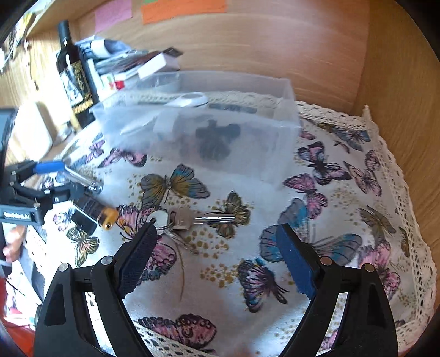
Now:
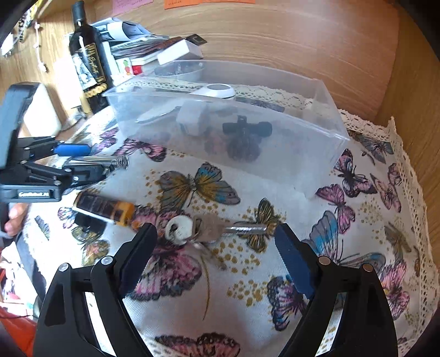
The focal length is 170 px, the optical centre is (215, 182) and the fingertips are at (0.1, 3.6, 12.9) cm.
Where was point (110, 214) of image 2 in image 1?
[97, 216]
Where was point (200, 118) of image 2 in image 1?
[174, 126]
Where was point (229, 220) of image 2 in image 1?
[200, 211]
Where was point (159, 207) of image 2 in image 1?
[140, 205]
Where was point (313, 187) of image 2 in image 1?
[279, 178]
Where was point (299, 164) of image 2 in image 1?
[267, 158]
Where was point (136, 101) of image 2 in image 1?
[119, 114]
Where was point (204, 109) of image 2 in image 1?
[177, 118]
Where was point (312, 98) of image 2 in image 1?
[282, 97]
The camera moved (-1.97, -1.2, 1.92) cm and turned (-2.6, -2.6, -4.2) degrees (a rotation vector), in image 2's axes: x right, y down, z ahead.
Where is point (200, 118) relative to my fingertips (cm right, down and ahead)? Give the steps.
In image 1: (174, 126)
Lens distortion: too large to triangulate
Depth by eye: about 13.7 cm
Right of the camera: about -1.3 cm
Down from the camera: about -5.4 cm
Offset = (right, down, depth) - fingertips = (-1.3, -5.4, 13.7) - (0.1, 3.6, 12.9) = (-1.4, -9.0, 0.8) cm
Between the fingers? no
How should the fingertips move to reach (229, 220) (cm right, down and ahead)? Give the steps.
In image 1: (200, 211)
Lens distortion: small
With the camera's turn undone = (200, 211) rotated by (2.6, 2.6, 4.2) degrees = (206, 202)
Shift in x = 206 - 229 = -23 px
Pixels from centre = 206 - 215 = -9 px
Depth = (focal length * move right - pixels from centre * move ahead) / shift = (170 * (-1.97) - (-9) * 1.92) / (-23) = (-334.9 - (-17.28)) / (-23) = -317.62 / (-23) = 13.8 cm
Right of the camera = (x - centre x) * depth / focal length = (229 - 215) * 13.8 / 170 = 1.1 cm
Down from the camera = (y - centre y) * depth / focal length = (220 - 182) * 13.8 / 170 = 3.1 cm
Offset = (right, down, depth) - fingertips = (1.1, 3.1, 13.8) - (0.1, 3.6, 12.9) = (1.0, -0.5, 0.9) cm
Between the fingers? maybe
